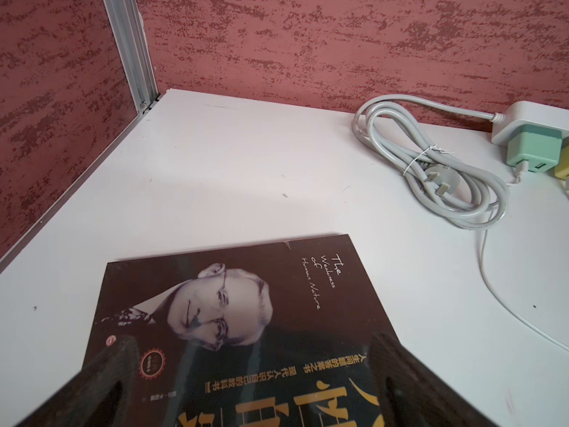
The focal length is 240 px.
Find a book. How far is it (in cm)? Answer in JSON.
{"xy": [246, 293], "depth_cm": 18.9}
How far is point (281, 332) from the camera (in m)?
0.17
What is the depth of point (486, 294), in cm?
20.9
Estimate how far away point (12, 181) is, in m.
0.27
